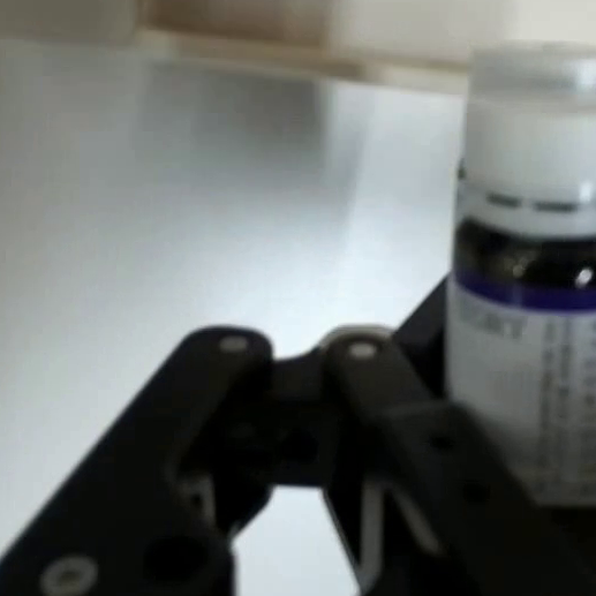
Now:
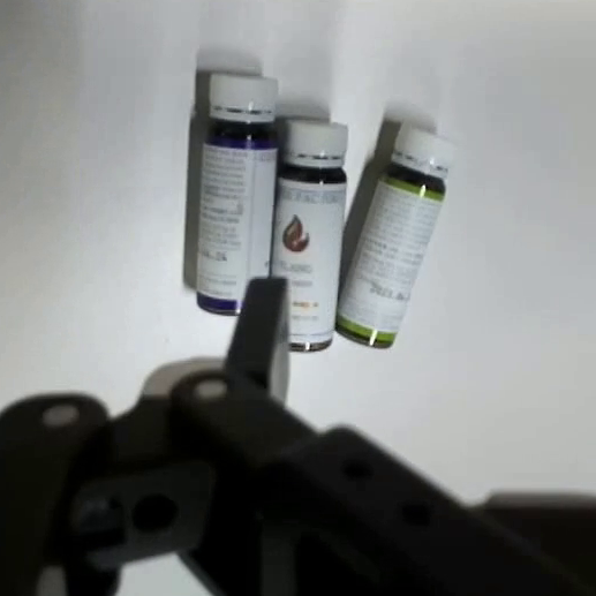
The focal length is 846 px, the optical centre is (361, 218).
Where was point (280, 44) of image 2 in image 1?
[428, 183]
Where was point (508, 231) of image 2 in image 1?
out of view
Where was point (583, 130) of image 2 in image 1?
out of view
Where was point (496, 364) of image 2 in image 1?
out of view
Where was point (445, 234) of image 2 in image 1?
hidden
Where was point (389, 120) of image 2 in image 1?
hidden
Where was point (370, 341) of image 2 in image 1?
hidden
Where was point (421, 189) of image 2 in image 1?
hidden
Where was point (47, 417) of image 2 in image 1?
on the gripper
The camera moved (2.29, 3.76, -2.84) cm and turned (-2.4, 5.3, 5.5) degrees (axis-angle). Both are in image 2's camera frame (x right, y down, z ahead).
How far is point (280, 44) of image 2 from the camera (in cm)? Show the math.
In image 1: (428, 183)
Lens distortion: small
With the camera's turn undone = (428, 183) rotated by (2.4, -5.3, -5.5) degrees = (344, 145)
Parallax in y = 145 - 44 = 101 px
Pixels from centre = 145 - 218 = -73 px
Depth = (focal length * move down - pixels from centre * move ahead) / parallax = (846 * 3.76 - (-73) * (-2.84)) / 101 = (3180.96 - 207.32) / 101 = 2973.64 / 101 = 29.4 cm
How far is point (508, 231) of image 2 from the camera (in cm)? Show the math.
In image 1: out of view, so can't triangulate
Estimated depth ~ 33.7 cm
